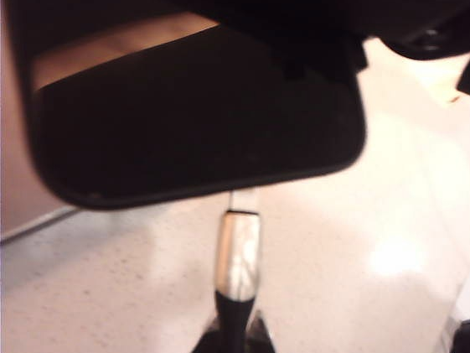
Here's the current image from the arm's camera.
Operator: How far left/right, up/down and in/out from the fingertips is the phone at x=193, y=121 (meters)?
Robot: left 0.008, up 0.050 and forward 0.011
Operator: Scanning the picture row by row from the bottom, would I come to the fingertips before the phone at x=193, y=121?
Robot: yes
